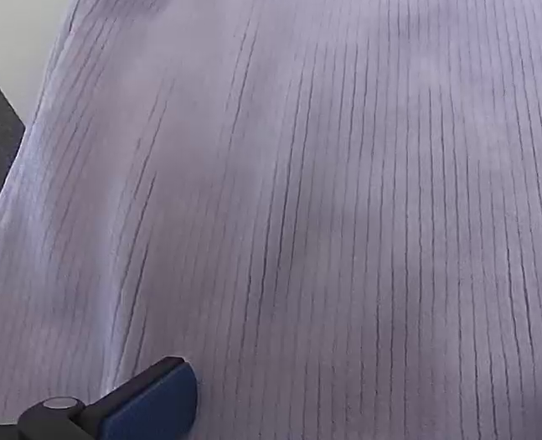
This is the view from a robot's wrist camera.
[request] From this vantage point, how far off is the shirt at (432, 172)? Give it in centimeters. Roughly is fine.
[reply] 17cm.
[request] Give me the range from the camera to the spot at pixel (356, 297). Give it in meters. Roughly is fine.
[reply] 0.15m.
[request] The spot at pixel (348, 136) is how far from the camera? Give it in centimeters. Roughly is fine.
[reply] 18cm.
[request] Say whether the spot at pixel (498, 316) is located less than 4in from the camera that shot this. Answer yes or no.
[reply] No.
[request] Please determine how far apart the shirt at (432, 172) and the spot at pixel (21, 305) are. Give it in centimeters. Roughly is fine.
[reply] 12cm.
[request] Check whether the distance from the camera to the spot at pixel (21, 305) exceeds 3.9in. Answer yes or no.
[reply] Yes.
